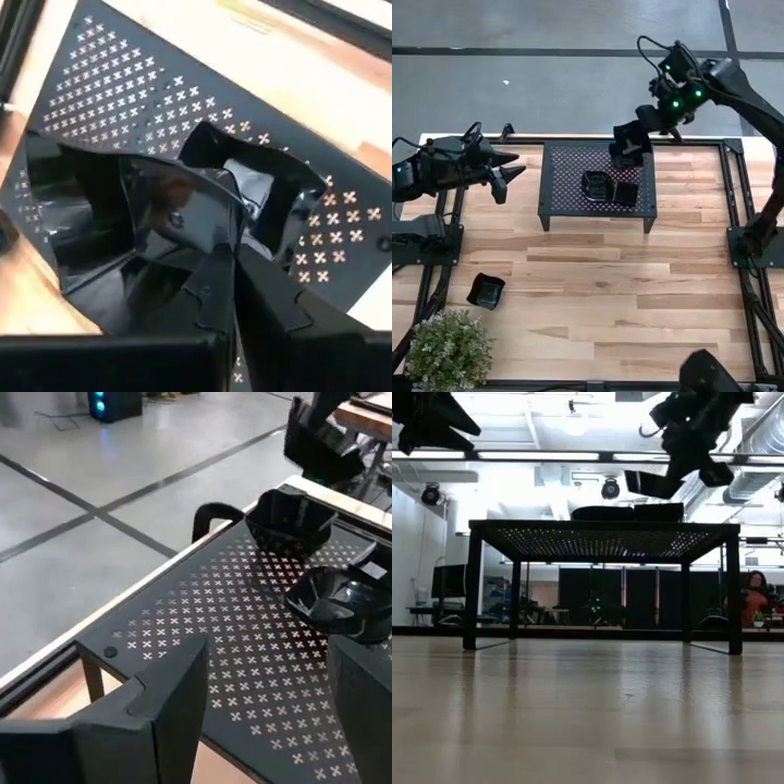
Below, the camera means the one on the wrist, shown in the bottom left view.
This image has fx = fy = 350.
How far apart sideways are the gripper tips and the wavy-rimmed plate located at (290, 516), and in what direction? Use millimetres. Tell me briefly.
Something like 44 mm right.
Robot self-check: advance 150 mm in gripper direction; still short of the wavy-rimmed plate located at (290, 516)?
Yes
